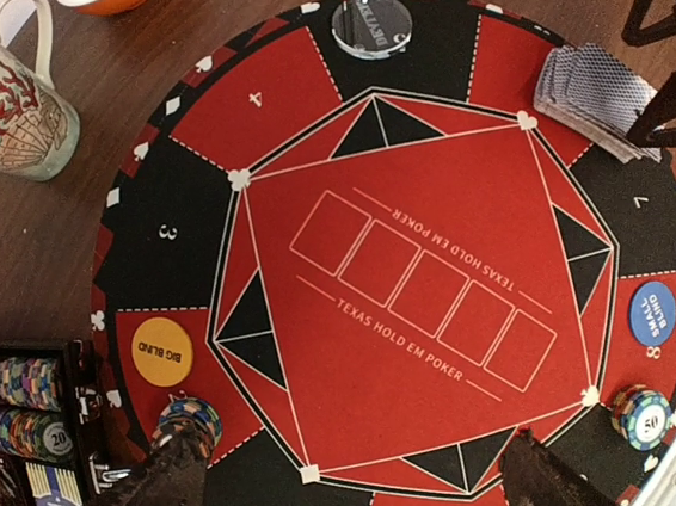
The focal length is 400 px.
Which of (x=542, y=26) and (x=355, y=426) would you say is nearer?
(x=355, y=426)

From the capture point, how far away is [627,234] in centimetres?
24.3

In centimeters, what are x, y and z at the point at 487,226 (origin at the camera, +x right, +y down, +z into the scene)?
(9.9, -1.8, 25.2)

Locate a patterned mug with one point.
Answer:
(5, 94)

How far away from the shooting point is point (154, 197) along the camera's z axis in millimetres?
272

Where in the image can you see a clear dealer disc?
(370, 23)

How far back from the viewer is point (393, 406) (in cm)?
24.3

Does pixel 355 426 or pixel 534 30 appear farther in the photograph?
pixel 534 30

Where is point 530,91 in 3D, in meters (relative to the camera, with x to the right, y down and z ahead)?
(0.143, -0.121, 0.260)

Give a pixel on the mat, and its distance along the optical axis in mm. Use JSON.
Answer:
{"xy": [423, 255], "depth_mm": 253}

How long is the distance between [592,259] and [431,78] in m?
0.174

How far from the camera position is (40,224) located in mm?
281

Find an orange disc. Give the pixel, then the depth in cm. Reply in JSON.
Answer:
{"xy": [161, 351], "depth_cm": 25.4}

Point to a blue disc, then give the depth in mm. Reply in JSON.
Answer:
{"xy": [652, 312], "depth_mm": 231}

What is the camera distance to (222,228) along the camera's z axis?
0.265m

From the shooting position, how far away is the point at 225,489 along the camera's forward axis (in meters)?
0.244

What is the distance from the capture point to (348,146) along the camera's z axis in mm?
265

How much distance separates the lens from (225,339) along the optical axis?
0.840 feet

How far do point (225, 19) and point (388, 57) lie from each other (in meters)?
0.143

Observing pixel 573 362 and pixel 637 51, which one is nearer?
pixel 573 362

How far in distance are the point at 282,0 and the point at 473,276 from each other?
0.866 ft

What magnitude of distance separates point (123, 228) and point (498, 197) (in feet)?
0.883
